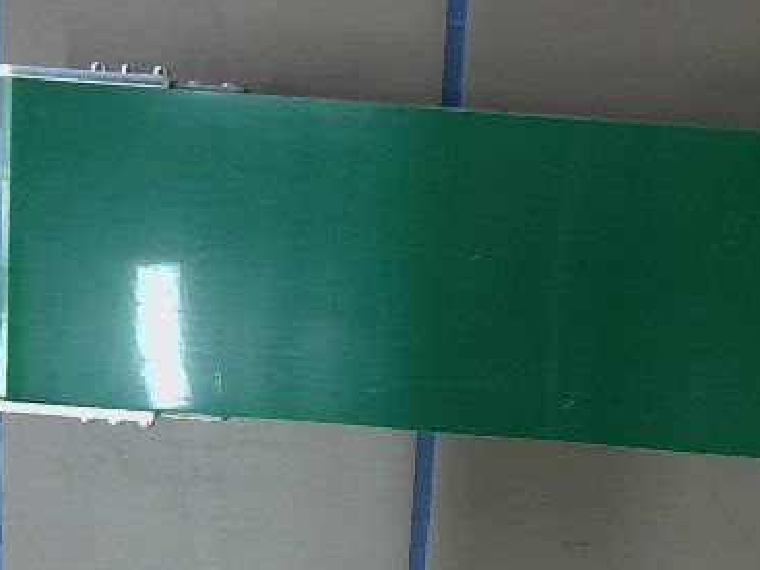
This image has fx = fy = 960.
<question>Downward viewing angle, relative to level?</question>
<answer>About 86 degrees</answer>
